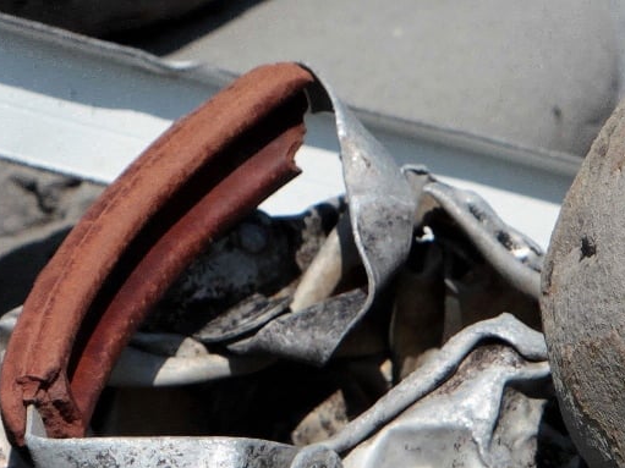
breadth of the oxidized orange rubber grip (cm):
2.7
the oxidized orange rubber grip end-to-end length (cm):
11.6
